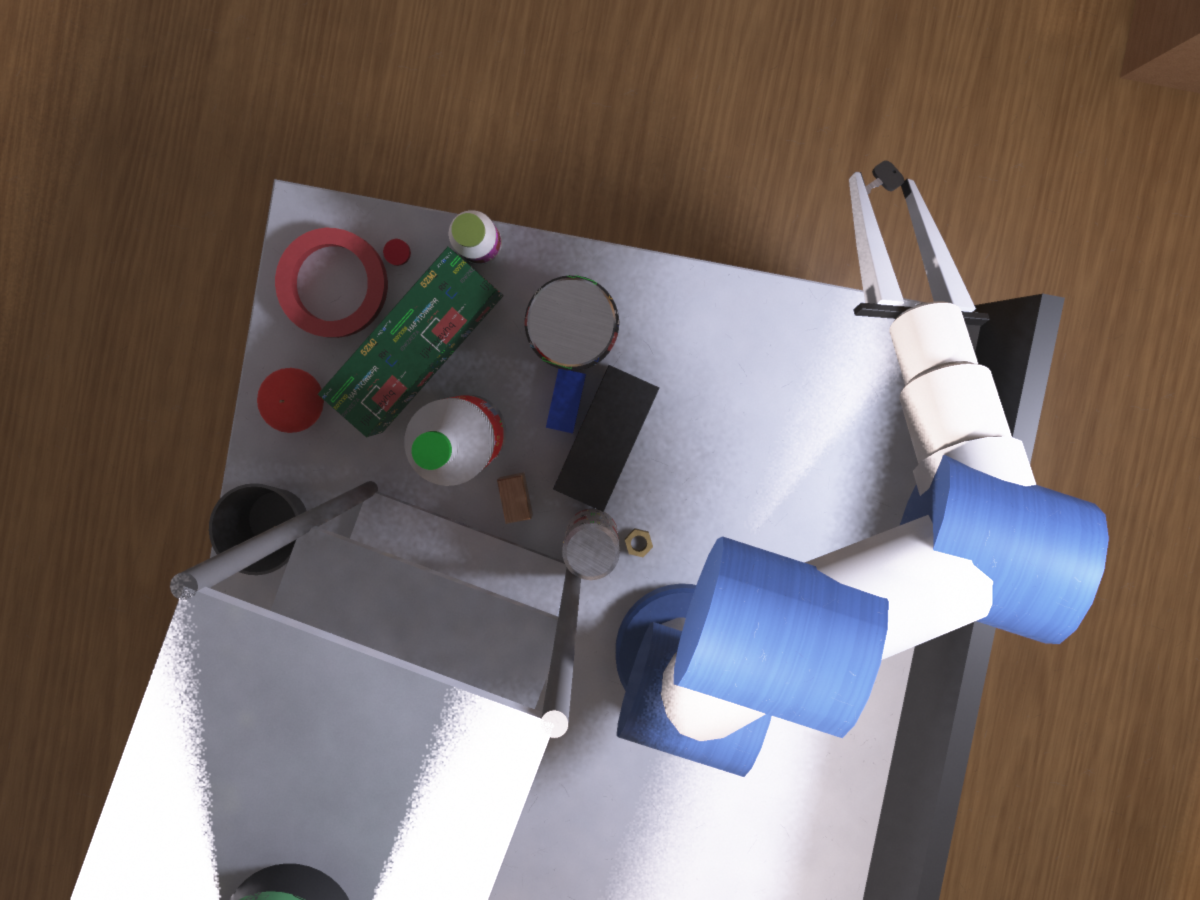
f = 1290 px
Tell me if the jar near (x=571, y=322) is nearer to the camera than 0.7 m. Write 1 for yes and 0 for no. -> 0
From where this photo was taken, how far away is the key near (x=886, y=177)? Give it in meters. Number only. -> 1.05
Depth reading at the bottle near (x=475, y=237)? Give it in meters. Number only. -> 1.18
What is the distance between the camera and the point at (x=1026, y=162)? Give it in meters. Number only. -> 2.05
Which is closer: the point at (x=373, y=464), the point at (x=1042, y=468)? -> point at (x=373, y=464)
Can you tell how far the point at (x=498, y=234) is from the camera? Give it in meters. Number only. -> 1.26
